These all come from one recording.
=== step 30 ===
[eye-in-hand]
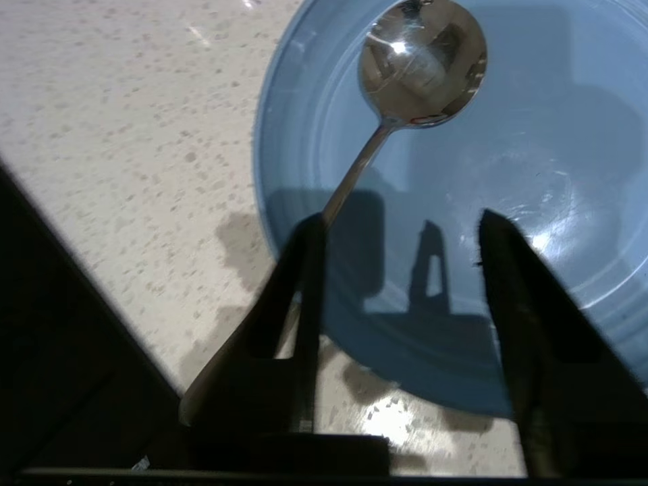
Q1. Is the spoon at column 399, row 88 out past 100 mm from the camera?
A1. Yep.

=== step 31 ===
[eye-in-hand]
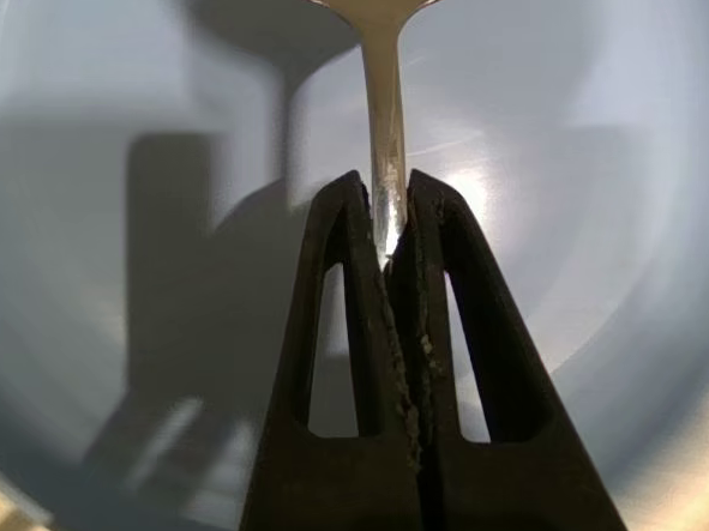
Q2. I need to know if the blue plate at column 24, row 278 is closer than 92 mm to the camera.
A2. Nope.

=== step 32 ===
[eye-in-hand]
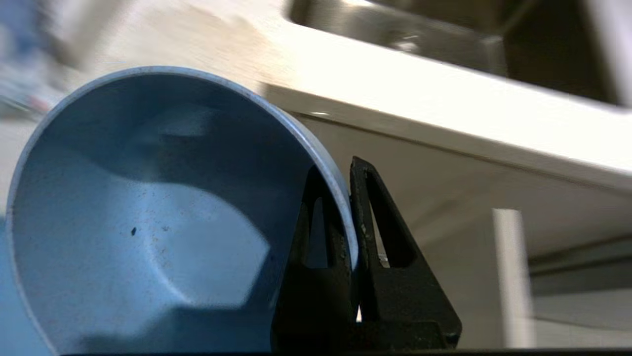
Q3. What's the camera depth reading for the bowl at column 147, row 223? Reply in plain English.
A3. From the viewpoint of this photo, the bowl at column 147, row 223 is 158 mm away.

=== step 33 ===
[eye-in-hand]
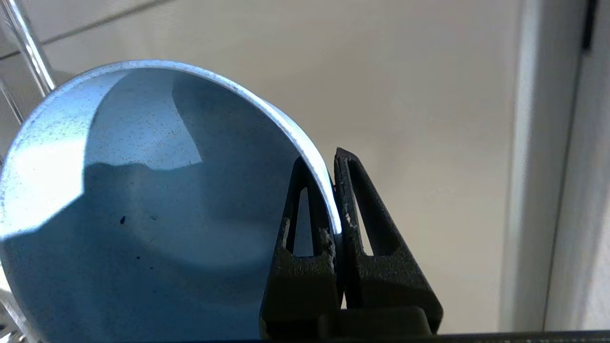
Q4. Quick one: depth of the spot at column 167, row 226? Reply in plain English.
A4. Relative to the camera, the spot at column 167, row 226 sits at a depth of 168 mm.

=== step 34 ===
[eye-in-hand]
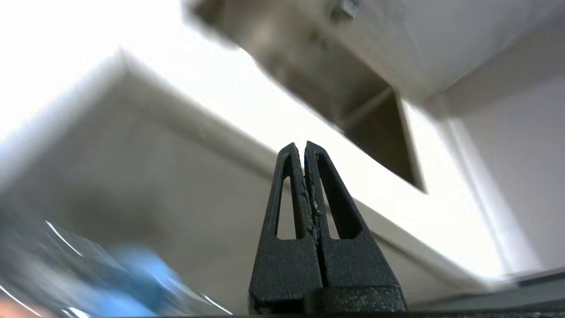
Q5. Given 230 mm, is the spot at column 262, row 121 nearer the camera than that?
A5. Nope.

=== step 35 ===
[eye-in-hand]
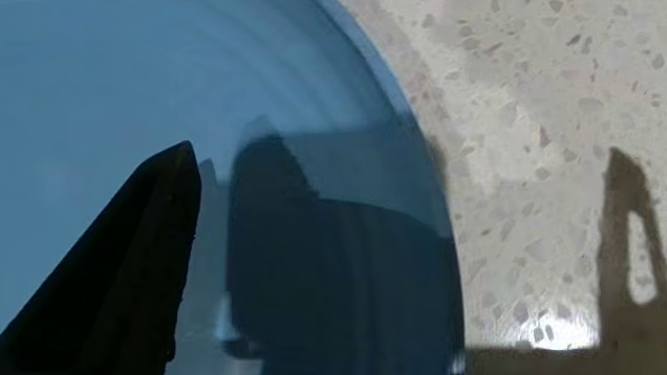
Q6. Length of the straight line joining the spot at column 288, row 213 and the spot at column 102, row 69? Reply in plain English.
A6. A string stretched from the spot at column 288, row 213 to the spot at column 102, row 69 would measure 59 mm.

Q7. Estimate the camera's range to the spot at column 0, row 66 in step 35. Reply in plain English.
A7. The depth of the spot at column 0, row 66 in step 35 is 175 mm.

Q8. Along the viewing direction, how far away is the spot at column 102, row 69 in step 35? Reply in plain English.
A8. The depth at the spot at column 102, row 69 in step 35 is 170 mm.

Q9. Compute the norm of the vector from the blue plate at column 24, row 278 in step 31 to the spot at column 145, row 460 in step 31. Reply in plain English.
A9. The spot at column 145, row 460 in step 31 lies at a distance from the blue plate at column 24, row 278 in step 31 of about 49 mm.

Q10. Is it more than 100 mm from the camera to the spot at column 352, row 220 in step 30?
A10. Yep.

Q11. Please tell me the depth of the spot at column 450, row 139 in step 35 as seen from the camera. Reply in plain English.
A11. The photo places the spot at column 450, row 139 in step 35 at a depth of 159 mm.

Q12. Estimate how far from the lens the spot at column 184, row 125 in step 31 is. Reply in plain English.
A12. The camera sees the spot at column 184, row 125 in step 31 at a depth of 175 mm.

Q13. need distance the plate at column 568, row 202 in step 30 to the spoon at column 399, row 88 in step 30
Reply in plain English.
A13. The spoon at column 399, row 88 in step 30 lies at a distance from the plate at column 568, row 202 in step 30 of about 80 mm.

